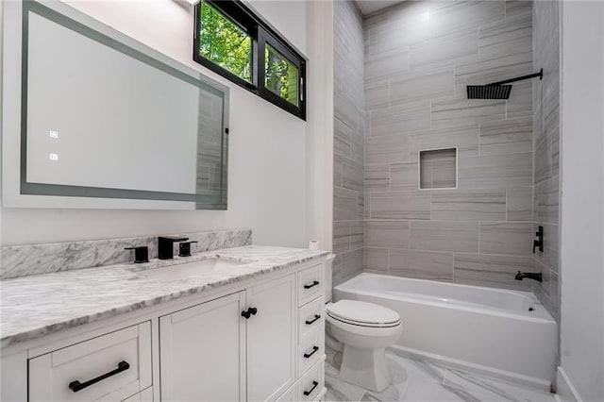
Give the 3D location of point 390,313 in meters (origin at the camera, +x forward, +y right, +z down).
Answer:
(1.89, 0.57, 0.73)

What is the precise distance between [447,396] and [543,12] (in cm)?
273

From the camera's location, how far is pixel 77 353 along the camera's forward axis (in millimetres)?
620

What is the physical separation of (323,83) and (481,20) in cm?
161

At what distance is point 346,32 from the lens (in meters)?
2.83

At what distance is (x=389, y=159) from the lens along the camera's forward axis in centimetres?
307

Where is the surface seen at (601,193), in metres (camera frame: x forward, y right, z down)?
(1.36, 1.39, -0.03)

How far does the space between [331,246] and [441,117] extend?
65.2 inches

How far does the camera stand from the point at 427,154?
2924mm

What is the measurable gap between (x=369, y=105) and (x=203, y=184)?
2255 millimetres

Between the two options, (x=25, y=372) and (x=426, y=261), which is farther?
(x=426, y=261)

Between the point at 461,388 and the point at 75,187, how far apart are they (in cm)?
233

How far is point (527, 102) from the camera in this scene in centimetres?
248

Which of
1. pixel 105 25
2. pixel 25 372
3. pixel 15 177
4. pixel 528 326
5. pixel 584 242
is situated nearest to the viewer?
pixel 25 372

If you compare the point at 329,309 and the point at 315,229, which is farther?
the point at 315,229

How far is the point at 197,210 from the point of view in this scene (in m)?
1.58

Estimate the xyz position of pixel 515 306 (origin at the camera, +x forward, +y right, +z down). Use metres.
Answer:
(2.37, 1.73, 0.85)

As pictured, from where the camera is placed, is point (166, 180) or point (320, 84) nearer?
point (166, 180)

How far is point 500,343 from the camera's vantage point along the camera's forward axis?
196cm

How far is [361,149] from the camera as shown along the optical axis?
3.12 meters

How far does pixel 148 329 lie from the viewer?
0.75 metres

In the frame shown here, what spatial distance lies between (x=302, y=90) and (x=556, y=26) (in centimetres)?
174

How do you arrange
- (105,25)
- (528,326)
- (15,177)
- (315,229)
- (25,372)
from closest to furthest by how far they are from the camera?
1. (25,372)
2. (15,177)
3. (105,25)
4. (528,326)
5. (315,229)
